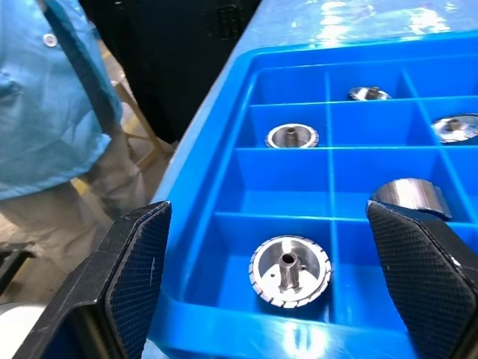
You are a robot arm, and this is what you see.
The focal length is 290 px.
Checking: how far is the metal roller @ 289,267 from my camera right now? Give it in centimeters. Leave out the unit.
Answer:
12.3
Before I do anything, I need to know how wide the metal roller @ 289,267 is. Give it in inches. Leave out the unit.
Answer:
1.4
